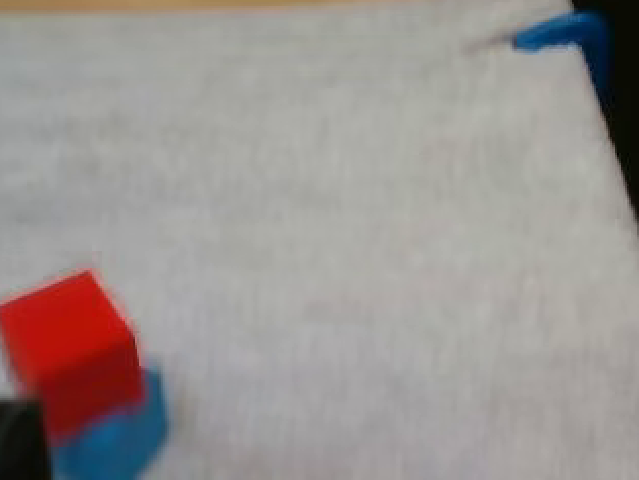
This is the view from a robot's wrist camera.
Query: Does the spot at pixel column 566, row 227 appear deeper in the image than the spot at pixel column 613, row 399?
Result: Yes
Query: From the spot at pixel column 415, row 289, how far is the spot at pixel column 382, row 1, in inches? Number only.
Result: 10.5
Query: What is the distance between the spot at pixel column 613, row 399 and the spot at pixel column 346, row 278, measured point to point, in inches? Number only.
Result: 5.1
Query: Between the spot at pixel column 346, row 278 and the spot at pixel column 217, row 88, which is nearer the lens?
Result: spot at pixel column 346, row 278
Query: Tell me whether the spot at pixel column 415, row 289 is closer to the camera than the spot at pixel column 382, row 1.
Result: Yes
